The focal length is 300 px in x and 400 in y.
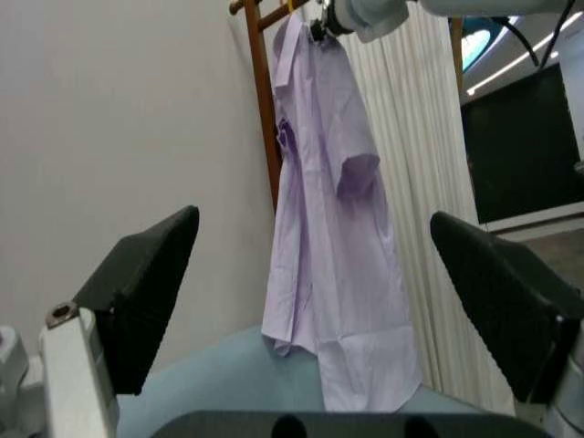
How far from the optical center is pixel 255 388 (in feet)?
2.22

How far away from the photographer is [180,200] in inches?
27.33

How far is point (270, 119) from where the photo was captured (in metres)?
0.93
